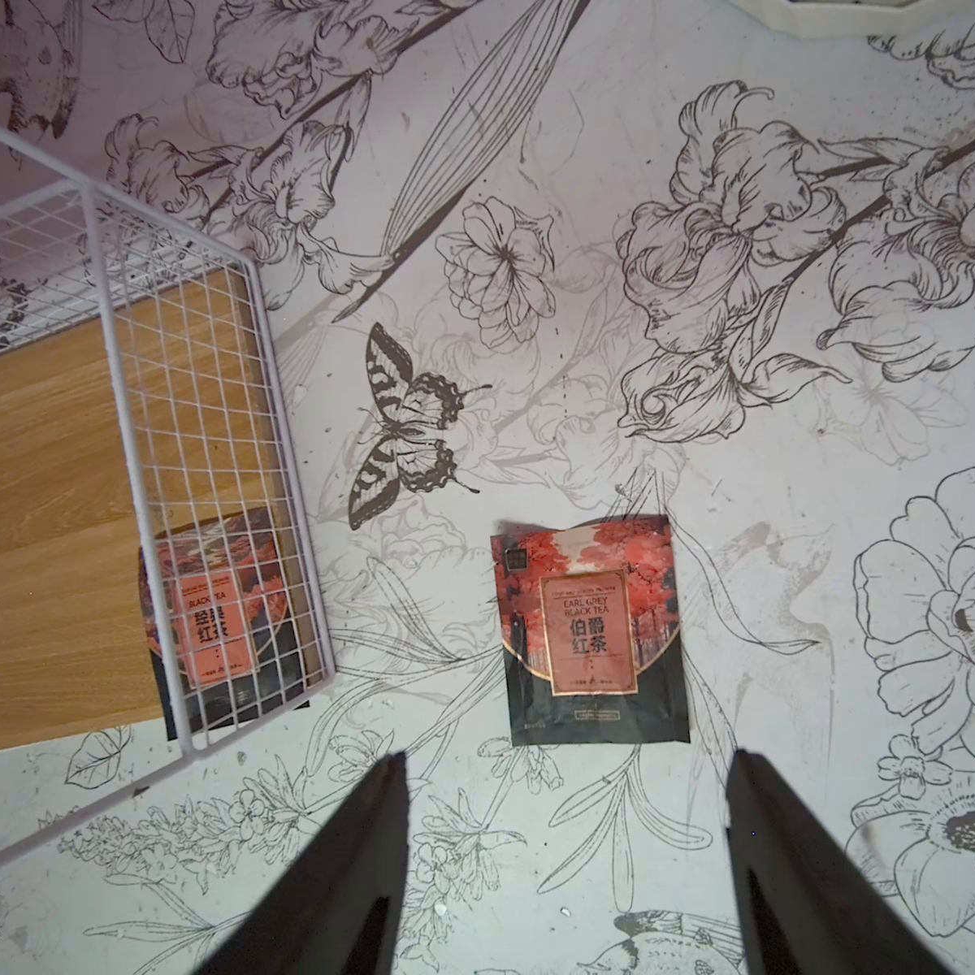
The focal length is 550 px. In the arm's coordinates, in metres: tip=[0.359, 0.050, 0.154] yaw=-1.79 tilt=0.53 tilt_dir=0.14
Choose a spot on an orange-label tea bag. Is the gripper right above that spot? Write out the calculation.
Orange-label tea bag: at (210, 621)
Spot straight below the gripper: (638, 616)
Error right in the image ≈ -0.198 m
Error up in the image ≈ -0.008 m
Image right, in the arm's axes = (cos(yaw), sin(yaw)) = (cos(-1.79), sin(-1.79)) = (-0.217, -0.976)
Image up, in the arm's axes = (-sin(yaw), cos(yaw)) = (0.976, -0.217)
Move = error right * image right + error up * image up = -0.198 * (-0.217, -0.976) + (-0.008) * (0.976, -0.217) = (0.035, 0.195) m
New position = tip + move = (0.359, 0.050) + (0.035, 0.195) = (0.394, 0.245) m
Length of the move = sqrt(0.035^2 + 0.195^2) = 0.198 m
Lined up (within 0.02 m)? 0.198 >= 0.02, so no
